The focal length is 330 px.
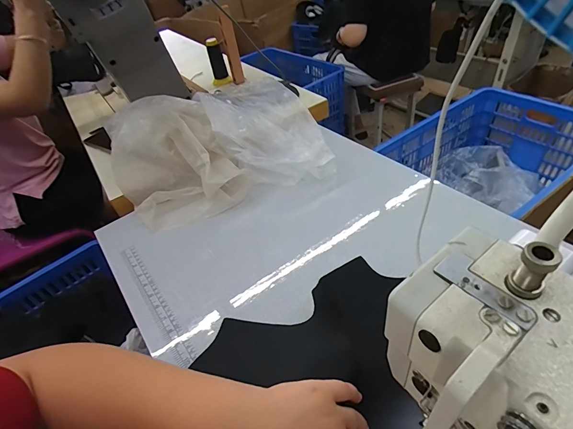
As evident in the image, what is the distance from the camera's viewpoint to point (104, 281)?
85.0cm

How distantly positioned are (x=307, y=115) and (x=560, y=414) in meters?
0.70

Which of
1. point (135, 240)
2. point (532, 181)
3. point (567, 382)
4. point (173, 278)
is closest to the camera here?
point (567, 382)

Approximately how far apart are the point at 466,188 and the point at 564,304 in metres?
0.96

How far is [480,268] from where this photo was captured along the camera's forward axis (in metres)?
0.20

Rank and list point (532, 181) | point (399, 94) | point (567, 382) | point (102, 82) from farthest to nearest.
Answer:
point (399, 94), point (532, 181), point (102, 82), point (567, 382)

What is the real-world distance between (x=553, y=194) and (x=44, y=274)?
119.3 centimetres

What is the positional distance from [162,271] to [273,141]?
12.91 inches

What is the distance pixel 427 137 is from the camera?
1.09 metres

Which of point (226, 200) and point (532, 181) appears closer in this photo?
point (226, 200)

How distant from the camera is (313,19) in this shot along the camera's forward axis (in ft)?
7.07

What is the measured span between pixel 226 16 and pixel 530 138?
3.432 ft

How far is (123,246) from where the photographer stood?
0.58 metres

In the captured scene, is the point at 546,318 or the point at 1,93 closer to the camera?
the point at 546,318

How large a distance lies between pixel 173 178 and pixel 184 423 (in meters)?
0.48

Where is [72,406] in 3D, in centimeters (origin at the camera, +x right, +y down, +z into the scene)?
(-17.4, 15.7, 27.2)

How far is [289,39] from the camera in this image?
7.511ft

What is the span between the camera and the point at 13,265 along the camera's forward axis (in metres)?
0.99

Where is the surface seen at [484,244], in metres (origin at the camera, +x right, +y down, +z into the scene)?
(0.128, 0.019, 0.216)

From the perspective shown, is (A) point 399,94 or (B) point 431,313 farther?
(A) point 399,94

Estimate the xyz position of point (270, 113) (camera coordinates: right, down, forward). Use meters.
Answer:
(-0.038, -0.239, 0.787)

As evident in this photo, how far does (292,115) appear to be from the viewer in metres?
0.78

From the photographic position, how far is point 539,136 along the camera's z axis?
3.602 feet
